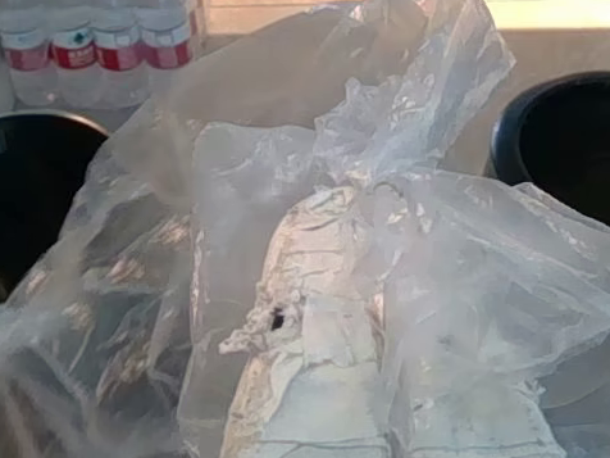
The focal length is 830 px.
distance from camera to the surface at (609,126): 69 cm
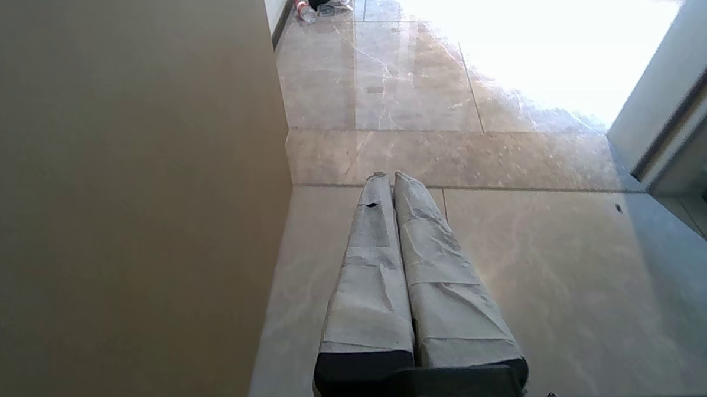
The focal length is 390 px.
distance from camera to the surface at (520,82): 139 cm
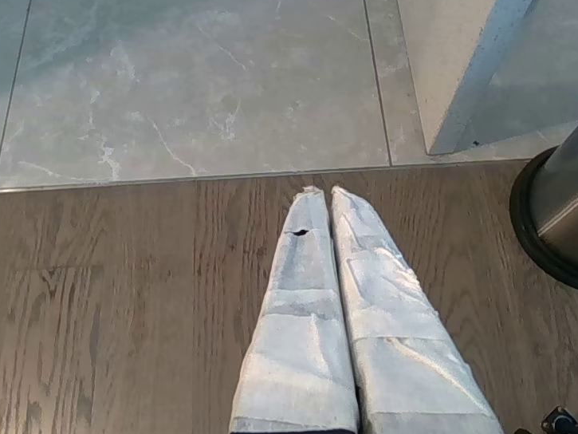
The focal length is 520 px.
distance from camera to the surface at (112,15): 93 cm
